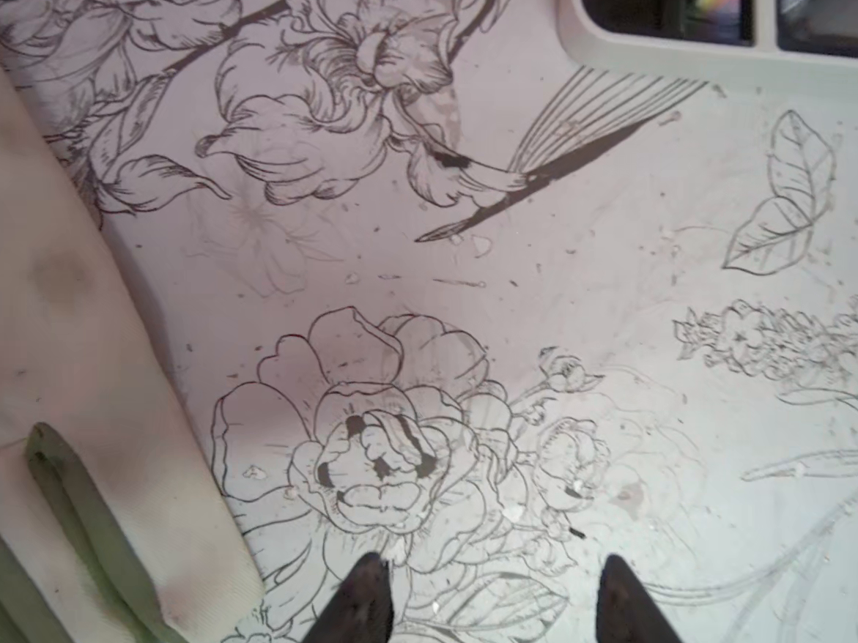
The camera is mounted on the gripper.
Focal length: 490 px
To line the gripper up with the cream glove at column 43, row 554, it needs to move fourteen centimetres to the left.
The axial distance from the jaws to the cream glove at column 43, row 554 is four centimetres.
